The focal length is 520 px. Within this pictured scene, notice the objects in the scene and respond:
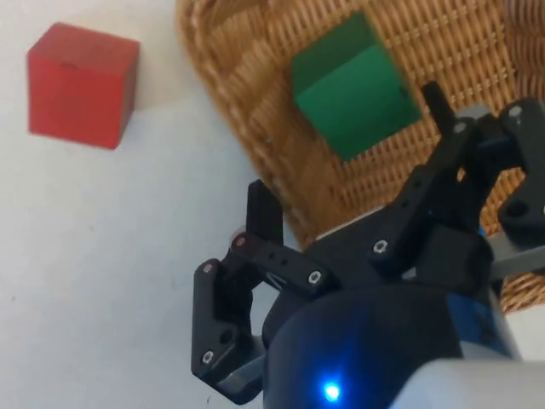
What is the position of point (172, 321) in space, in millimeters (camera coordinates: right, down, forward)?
(-92, 98, 471)

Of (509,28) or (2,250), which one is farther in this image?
(2,250)

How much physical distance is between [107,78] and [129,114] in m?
0.056

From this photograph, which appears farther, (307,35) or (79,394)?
(79,394)

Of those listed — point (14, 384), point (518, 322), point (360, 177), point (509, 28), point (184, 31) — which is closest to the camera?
point (184, 31)

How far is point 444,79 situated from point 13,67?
0.261 m

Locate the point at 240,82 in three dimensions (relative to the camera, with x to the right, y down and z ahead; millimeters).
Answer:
(-18, -71, 279)

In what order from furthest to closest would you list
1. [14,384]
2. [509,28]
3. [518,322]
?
[14,384], [518,322], [509,28]

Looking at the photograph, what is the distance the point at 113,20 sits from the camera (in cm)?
30.2

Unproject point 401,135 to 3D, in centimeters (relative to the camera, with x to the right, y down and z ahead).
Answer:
(8.4, -5.2, 34.2)

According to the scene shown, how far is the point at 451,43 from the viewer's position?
296 mm

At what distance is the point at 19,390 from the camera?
530 millimetres

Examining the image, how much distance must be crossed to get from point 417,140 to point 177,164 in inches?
6.51

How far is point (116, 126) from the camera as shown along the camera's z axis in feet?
0.959

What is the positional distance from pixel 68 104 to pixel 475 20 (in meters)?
0.227

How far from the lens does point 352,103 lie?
10.52 inches

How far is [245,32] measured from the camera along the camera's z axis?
0.918ft

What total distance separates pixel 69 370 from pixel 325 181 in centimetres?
33.3

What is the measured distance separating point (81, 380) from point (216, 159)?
29.9 cm

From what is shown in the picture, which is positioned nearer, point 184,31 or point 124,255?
point 184,31

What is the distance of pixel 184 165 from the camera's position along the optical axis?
367 mm

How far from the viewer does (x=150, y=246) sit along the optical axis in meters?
0.414

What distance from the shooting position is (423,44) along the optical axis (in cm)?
29.6
